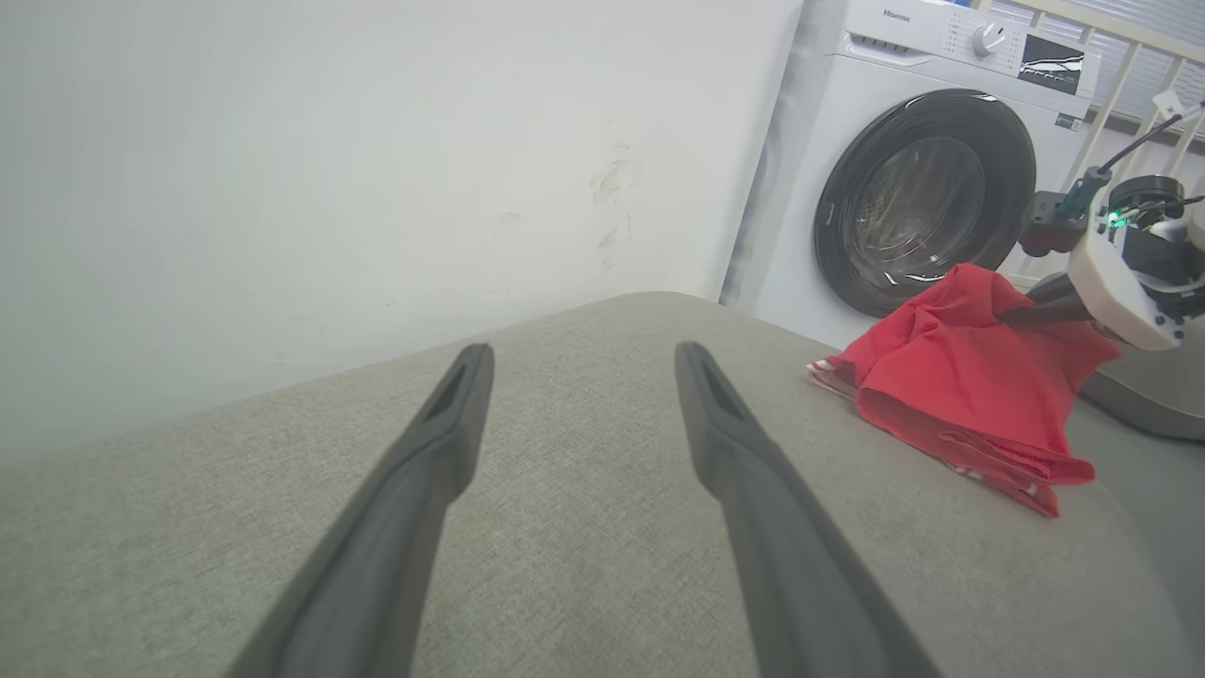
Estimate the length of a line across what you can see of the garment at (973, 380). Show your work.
Physical span ≈ 14.0 cm
Endpoints: (932, 456), (1020, 293)
Span in the image = √((1020 - 932)² + (456 - 293)²) = 185 px
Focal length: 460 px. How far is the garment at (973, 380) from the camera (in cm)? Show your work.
Depth = focal length · physical span / span in the image = 460 · 14.0 / 185 = 34.8 cm
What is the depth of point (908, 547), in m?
0.241
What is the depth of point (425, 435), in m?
0.077
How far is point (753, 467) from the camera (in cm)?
7.2
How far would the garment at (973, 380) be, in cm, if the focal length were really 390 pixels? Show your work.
Depth = focal length · physical span / span in the image = 390 · 14.0 / 185 = 29.5 cm
